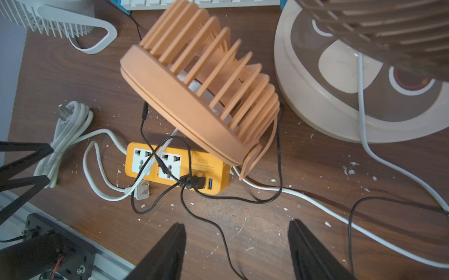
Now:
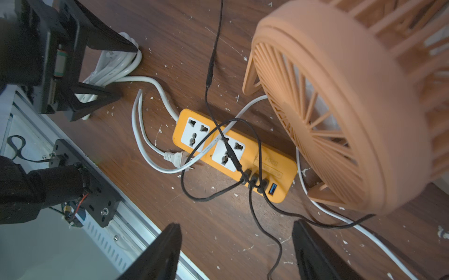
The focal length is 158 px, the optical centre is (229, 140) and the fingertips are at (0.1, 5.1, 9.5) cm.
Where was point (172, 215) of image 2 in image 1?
[144, 247]
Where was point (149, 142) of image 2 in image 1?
[111, 184]
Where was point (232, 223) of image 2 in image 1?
[196, 231]
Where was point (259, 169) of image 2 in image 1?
[190, 169]
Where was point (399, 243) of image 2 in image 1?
[323, 192]
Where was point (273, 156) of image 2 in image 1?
[202, 156]
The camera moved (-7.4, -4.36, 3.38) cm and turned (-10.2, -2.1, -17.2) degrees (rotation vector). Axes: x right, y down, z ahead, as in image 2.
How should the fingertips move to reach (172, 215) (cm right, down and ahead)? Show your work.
Same point in image 1: (144, 247)
Lens distortion: small
Corrected for the turn = (144, 247) rotated by (10.2, 2.1, 17.2) degrees = (137, 184)
Shift in x = 137 - 172 = -35 px
Pixels from centre = 137 - 229 = -92 px
Depth = (focal length × move right - pixels from centre × move ahead) / shift = (158 × (-7.4) - (-92) × 3.38) / (-35) = (-1169.2 - (-310.96)) / (-35) = -858.24 / (-35) = 24.5 cm
Right of the camera ≈ -8.9 cm
Down from the camera ≈ 10.9 cm
From the fingertips = (right, down, depth) - fingertips = (-8.9, 10.9, 24.5) - (0.1, 5.1, 9.5) = (-9.0, 5.8, 15.0) cm
Would closing now pinch that exact spot? no
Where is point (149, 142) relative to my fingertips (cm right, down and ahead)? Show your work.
Same point in image 1: (111, 184)
Lens distortion: small
Corrected for the turn = (111, 184) rotated by (10.2, 2.1, 17.2) degrees = (118, 120)
Shift in x = 118 - 149 = -31 px
Pixels from centre = 118 - 229 = -111 px
Depth = (focal length × move right - pixels from centre × move ahead) / shift = (158 × (-7.4) - (-111) × 3.38) / (-31) = (-1169.2 - (-375.18)) / (-31) = -794.02 / (-31) = 25.6 cm
Right of the camera ≈ -13.1 cm
Down from the camera ≈ 0.2 cm
From the fingertips = (right, down, depth) - fingertips = (-13.1, 0.2, 25.6) - (0.1, 5.1, 9.5) = (-13.2, -4.9, 16.1) cm
Would closing now pinch that exact spot? no
